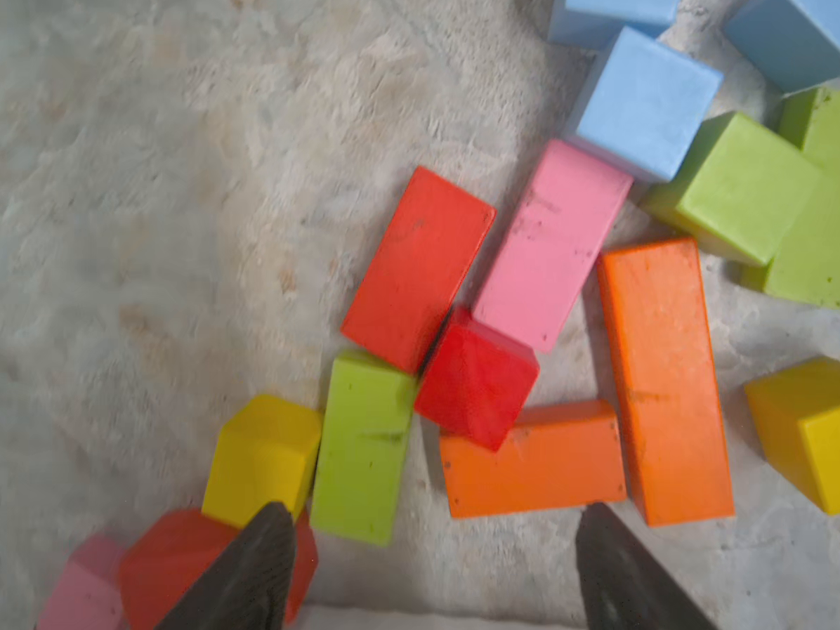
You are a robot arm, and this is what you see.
Operator: How far should the jaws open to grab the green block at x=369, y=402, in inches? A rough figure will do. Tell me briefly.
Robot: The green block at x=369, y=402: about 1 inch.
Operator: How about the orange block at x=650, y=276, does it exceed 0.8 inches across?
Robot: yes
Operator: From the image, estimate how long the orange block at x=650, y=276 really is. [inches] A rough figure will do. Tell me briefly.
Robot: Somewhere around 3 inches.
